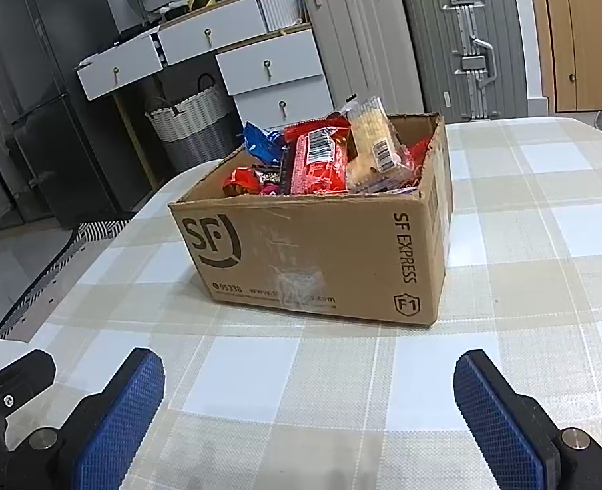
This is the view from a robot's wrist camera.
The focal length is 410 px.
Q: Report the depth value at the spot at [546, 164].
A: The spot at [546, 164] sits about 40.1 cm away.
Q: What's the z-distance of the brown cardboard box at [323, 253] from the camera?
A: It's about 27.4 cm away.
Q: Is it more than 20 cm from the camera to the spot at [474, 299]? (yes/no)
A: Yes.
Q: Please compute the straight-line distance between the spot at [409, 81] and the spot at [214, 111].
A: 74.0 cm or so.
